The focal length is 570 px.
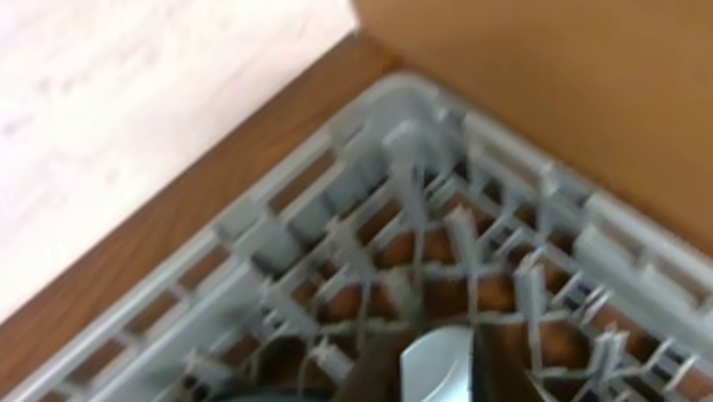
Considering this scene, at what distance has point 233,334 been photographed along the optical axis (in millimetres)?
421

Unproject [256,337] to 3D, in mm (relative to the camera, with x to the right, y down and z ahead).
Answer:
(-68, 95, 418)

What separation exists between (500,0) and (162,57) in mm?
264

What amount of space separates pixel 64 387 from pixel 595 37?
1.222ft

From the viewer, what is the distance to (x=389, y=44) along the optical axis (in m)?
0.546

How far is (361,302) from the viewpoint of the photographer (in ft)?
1.315

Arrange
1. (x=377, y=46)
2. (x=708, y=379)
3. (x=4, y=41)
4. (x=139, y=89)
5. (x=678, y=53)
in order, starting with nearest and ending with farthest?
(x=678, y=53) < (x=708, y=379) < (x=4, y=41) < (x=139, y=89) < (x=377, y=46)

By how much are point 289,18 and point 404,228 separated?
225mm

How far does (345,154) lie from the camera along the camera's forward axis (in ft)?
1.335

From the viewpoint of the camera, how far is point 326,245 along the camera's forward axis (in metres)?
0.434

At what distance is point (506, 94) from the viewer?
1.455 feet

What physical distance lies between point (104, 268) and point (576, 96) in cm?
39.9

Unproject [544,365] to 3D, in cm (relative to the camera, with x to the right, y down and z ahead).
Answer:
(11.9, 10.4, 35.3)

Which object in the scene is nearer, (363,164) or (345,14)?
(363,164)

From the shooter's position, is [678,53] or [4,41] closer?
[678,53]

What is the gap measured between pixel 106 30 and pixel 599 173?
1.228ft

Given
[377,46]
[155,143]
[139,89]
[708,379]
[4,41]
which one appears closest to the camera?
[708,379]

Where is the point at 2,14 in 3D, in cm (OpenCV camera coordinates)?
(-21.7, -11.6, 37.7)

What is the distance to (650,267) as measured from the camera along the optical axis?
30.7cm

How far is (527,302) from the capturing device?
0.334 meters

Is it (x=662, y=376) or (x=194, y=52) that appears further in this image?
(x=194, y=52)

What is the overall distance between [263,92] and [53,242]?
0.210 meters

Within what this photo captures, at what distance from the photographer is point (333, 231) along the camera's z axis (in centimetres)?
35.4
